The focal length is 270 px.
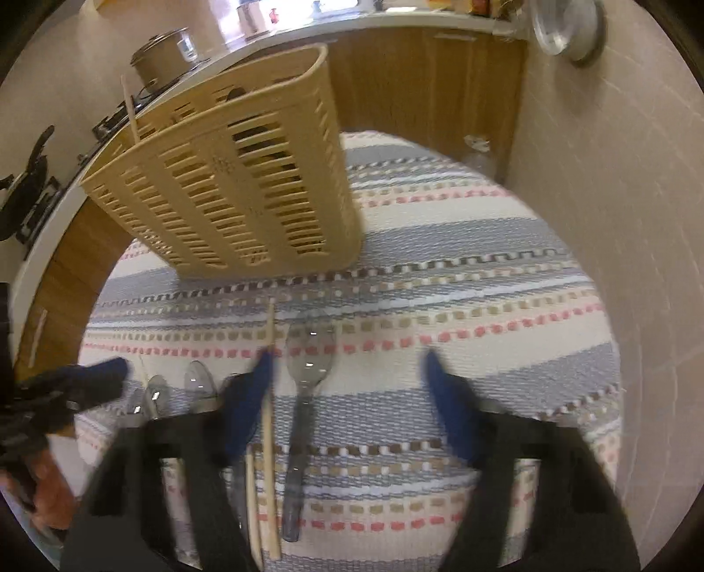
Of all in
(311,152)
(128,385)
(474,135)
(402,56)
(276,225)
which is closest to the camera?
(311,152)

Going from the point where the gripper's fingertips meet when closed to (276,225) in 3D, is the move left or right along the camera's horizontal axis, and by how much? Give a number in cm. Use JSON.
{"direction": "left", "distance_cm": 4.8}

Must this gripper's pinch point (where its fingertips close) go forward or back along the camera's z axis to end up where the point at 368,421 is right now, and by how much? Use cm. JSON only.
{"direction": "forward", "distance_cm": 2.8}

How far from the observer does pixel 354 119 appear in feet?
3.389

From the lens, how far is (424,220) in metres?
0.219

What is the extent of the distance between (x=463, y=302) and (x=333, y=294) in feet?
0.314

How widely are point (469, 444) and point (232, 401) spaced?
0.261ft

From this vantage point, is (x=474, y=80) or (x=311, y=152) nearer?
(x=311, y=152)

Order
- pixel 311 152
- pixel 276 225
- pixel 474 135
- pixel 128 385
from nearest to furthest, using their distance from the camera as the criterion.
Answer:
pixel 311 152, pixel 276 225, pixel 128 385, pixel 474 135

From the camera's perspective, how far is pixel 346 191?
172 mm

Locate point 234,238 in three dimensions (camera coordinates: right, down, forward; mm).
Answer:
(-79, -33, 170)

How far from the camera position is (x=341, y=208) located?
160 mm

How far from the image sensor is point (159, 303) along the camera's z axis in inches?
8.96

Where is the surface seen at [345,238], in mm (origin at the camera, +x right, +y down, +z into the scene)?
(-4, -33, 182)

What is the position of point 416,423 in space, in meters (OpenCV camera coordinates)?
(0.041, 0.086, 0.152)

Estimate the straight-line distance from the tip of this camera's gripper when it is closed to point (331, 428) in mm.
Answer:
64

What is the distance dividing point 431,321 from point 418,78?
1036 millimetres

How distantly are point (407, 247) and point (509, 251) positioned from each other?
0.087 metres

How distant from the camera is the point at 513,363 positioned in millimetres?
156

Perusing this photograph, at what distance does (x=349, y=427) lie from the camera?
157 millimetres

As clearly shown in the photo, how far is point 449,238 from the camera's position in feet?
0.683

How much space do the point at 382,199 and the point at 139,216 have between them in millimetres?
204

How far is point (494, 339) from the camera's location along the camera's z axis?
16.7cm

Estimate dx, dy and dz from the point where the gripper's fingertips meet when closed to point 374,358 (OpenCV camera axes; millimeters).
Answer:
(14, 11, 47)

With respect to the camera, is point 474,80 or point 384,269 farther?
point 474,80

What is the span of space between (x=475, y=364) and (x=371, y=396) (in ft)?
0.237

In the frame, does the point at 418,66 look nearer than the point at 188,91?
No
